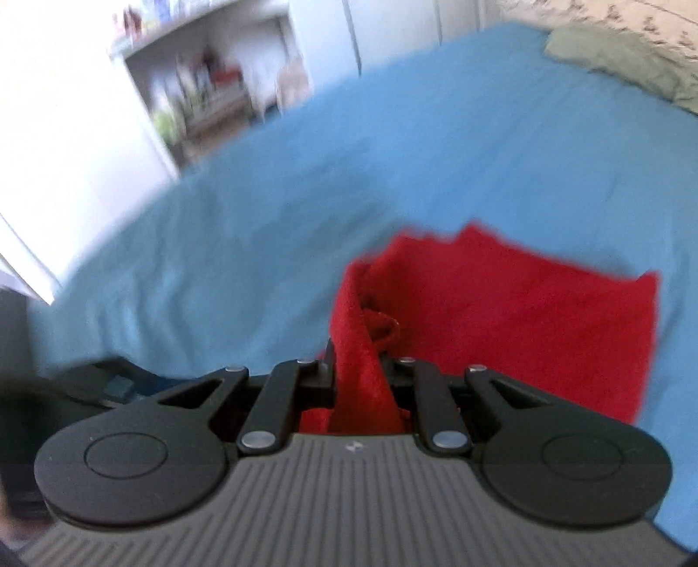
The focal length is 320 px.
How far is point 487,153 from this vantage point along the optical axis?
444mm

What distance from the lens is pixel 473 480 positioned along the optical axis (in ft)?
0.147

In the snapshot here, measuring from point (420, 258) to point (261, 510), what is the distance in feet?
0.867

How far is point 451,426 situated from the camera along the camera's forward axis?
0.200 ft

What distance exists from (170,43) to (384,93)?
80.7 centimetres

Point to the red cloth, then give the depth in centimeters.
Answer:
(523, 327), 22.4 centimeters

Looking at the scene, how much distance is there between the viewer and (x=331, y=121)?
0.548m

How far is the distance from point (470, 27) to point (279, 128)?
4.130 ft

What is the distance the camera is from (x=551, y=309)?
0.737 ft

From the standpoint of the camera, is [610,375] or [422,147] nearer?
[610,375]

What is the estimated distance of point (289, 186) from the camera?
1.430ft

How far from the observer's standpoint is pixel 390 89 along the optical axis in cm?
62.8

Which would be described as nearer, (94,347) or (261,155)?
(94,347)

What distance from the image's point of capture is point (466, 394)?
0.081 meters

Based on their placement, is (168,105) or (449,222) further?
(168,105)

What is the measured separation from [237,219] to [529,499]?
42.7cm

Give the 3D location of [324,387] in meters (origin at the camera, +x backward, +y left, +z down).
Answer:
(-0.088, 0.008, 0.032)

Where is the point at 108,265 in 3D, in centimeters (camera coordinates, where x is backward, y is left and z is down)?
(-39.4, 37.5, -1.4)
